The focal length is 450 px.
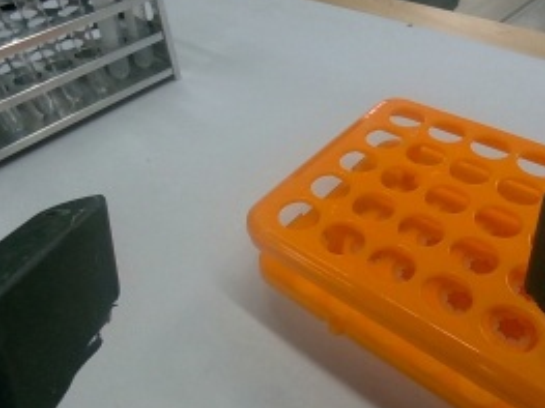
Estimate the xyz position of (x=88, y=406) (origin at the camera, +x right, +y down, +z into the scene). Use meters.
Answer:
(-0.077, 0.085, 0.187)

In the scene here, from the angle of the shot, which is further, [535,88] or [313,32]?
[313,32]

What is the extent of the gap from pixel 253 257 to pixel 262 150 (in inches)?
3.69

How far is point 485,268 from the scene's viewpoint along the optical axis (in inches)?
6.55

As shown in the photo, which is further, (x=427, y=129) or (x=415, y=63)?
(x=415, y=63)

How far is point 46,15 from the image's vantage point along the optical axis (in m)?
0.308

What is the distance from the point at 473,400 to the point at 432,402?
0.082 feet

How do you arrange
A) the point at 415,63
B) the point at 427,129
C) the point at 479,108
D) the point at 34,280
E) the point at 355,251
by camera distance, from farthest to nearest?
the point at 415,63
the point at 479,108
the point at 427,129
the point at 355,251
the point at 34,280

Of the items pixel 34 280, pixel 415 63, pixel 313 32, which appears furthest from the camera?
pixel 313 32

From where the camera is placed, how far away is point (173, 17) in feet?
1.597

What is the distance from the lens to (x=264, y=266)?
0.669 feet

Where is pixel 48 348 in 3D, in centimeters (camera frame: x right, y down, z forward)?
(-3.3, 2.1, 6.7)

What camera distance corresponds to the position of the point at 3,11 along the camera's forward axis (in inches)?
12.68

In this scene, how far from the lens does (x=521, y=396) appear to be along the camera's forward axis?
0.437 ft

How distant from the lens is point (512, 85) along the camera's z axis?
339 mm

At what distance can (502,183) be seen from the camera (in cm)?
19.4

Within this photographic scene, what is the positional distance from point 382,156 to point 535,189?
0.068 meters

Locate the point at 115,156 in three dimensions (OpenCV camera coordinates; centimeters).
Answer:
(-10.8, -3.3, 31.4)

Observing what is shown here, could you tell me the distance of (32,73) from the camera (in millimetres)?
311

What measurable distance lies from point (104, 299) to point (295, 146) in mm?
237

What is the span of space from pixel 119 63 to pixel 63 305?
31.7 cm

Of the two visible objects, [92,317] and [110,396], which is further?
[110,396]

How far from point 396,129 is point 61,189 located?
0.211m
